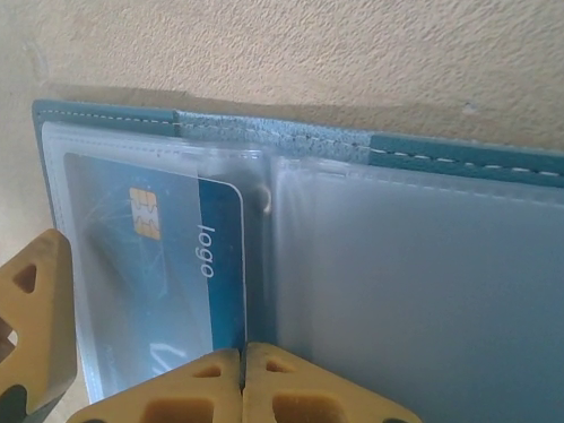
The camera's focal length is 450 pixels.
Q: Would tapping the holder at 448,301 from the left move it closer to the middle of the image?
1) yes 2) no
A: 2
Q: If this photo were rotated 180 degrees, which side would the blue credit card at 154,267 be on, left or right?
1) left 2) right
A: 2
